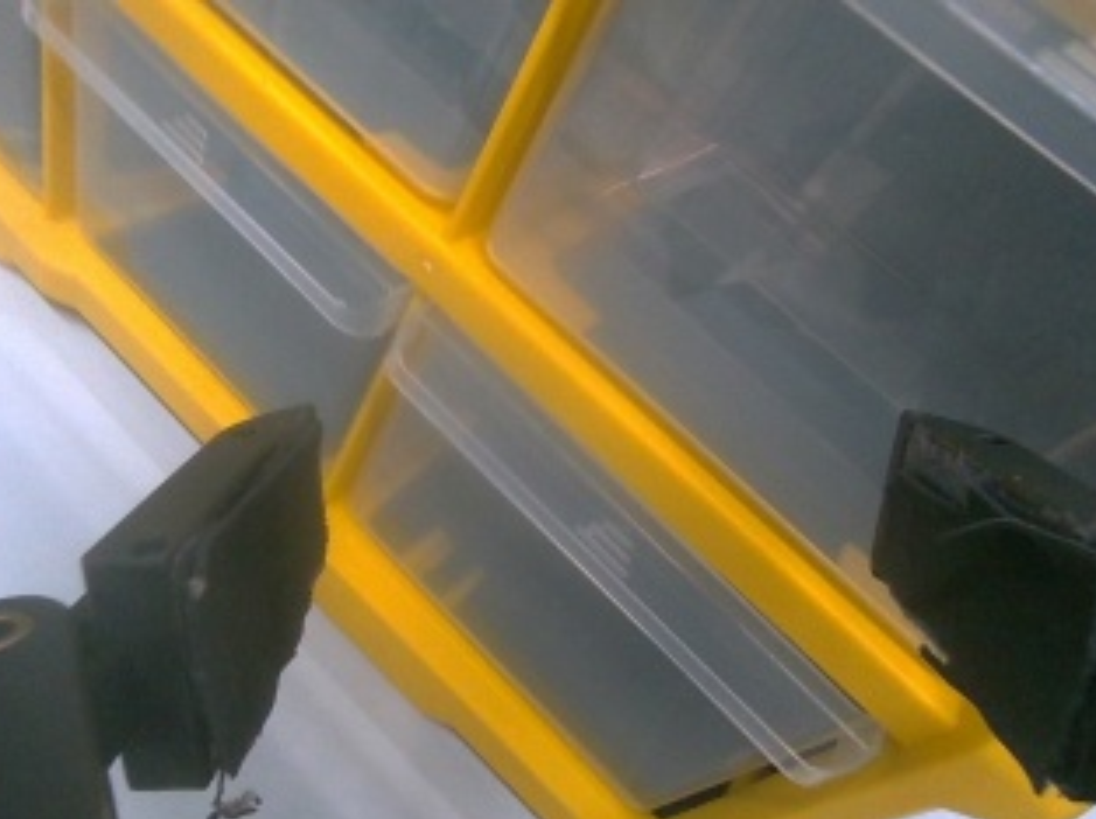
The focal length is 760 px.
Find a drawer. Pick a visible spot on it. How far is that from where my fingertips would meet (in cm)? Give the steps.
Where the fingertips would meet: pixel (584, 463), depth ≈ 11.2 cm
Drawer: pixel (569, 610), depth ≈ 17.2 cm
Ahead = object depth - fingertip depth = 17.2 - 11.2 = 6.0 cm
Right of the fingertips ≈ 0.1 cm
Down from the fingertips ≈ 3.7 cm
Distance = √(ahead² + right² + down²) = √(6.0² + 0.1² + 3.7²) = 7.0 cm
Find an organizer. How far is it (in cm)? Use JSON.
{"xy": [407, 61], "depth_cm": 13.5}
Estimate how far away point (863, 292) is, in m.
0.108
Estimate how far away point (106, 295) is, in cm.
22.1
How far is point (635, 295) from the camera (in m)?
0.129
